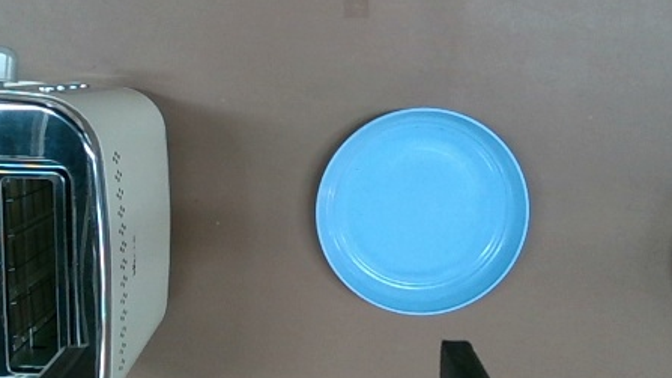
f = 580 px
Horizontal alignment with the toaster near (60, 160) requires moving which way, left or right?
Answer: left
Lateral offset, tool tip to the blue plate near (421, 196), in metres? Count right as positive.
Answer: 0.118
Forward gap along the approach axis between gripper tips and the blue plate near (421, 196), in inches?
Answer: 15.5
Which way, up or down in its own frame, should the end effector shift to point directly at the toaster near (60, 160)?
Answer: up
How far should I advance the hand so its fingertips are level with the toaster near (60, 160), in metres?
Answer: 0.219
